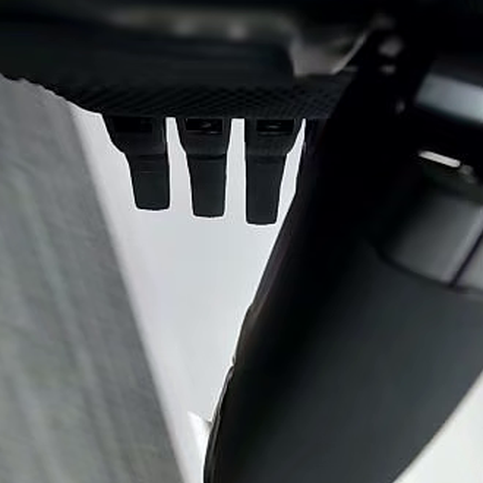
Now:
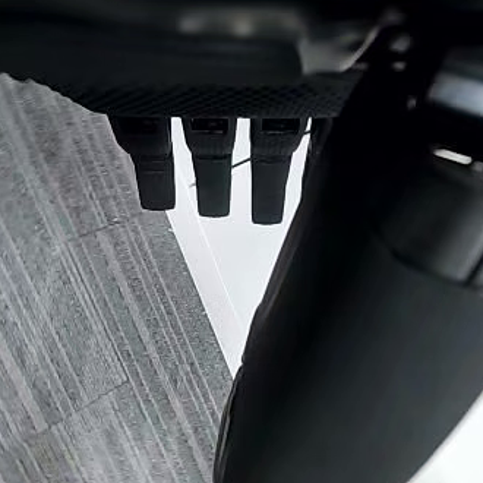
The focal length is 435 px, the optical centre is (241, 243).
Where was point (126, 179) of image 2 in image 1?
[64, 129]
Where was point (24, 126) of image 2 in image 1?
out of view
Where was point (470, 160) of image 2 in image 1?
on the gripper
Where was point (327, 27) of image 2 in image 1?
on the gripper
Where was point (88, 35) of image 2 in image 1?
on the gripper
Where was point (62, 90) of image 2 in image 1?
on the gripper
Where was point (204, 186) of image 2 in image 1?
on the gripper
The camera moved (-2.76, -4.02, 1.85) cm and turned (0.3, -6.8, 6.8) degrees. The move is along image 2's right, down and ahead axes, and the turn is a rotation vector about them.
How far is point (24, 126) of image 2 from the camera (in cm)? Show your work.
In image 1: out of view, so can't triangulate
Estimated depth ≈ 58.6 cm
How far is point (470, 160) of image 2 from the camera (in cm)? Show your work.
In image 1: it moves with the camera, so can't triangulate
Estimated depth ≈ 4.6 cm
